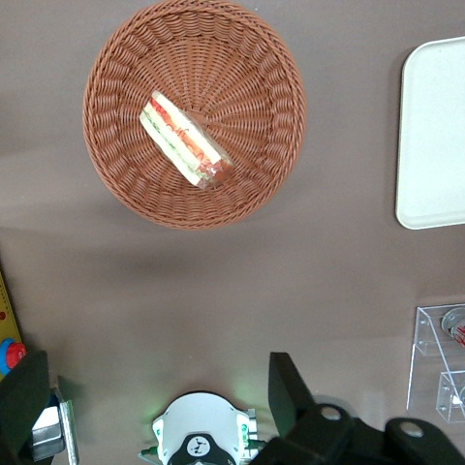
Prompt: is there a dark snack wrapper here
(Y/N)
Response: N.

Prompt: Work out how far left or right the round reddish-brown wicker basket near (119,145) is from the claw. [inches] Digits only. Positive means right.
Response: -3.4

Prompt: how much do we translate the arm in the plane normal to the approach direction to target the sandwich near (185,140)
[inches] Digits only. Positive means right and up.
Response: 0.4, 4.7

